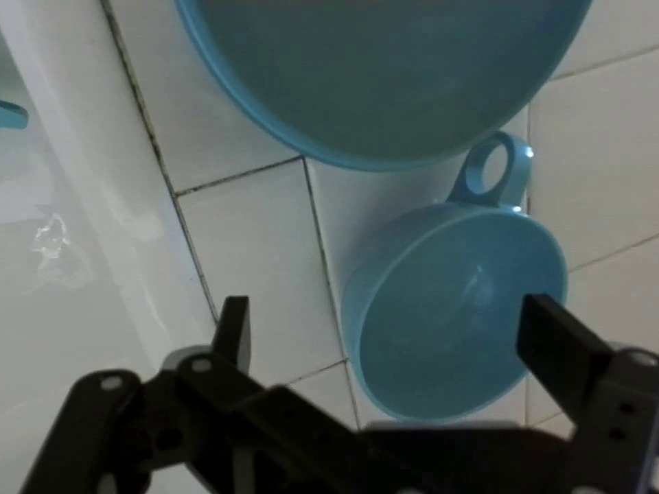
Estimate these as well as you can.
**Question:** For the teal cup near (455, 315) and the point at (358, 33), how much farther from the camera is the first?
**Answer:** 7.6 centimetres.

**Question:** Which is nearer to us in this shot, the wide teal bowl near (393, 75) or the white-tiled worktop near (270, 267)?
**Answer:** The wide teal bowl.

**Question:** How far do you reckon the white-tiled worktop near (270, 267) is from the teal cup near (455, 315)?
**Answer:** 9.9 centimetres.

